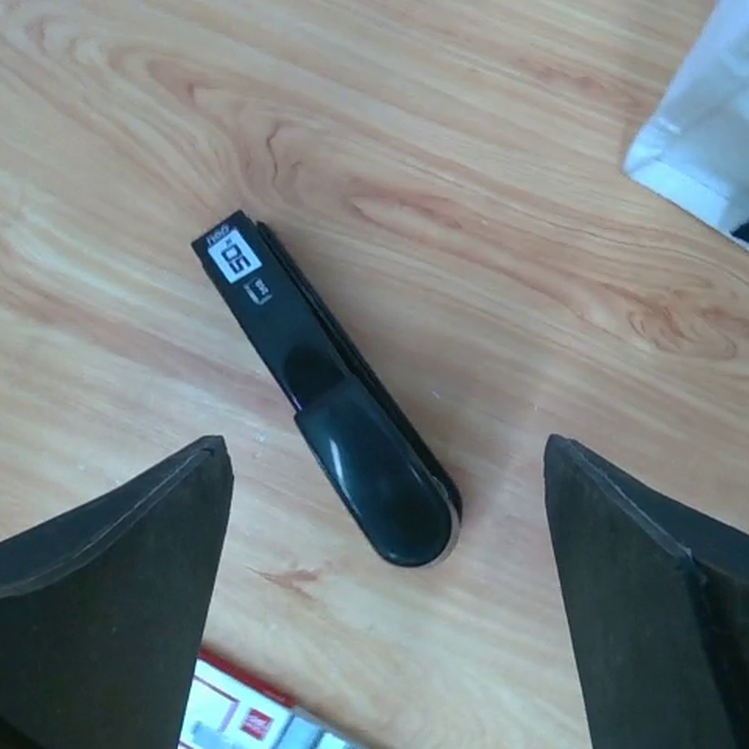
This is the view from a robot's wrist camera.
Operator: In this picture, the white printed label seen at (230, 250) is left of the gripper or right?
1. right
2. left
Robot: 2
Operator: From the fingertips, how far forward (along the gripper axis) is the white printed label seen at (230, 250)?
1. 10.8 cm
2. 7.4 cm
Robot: 1
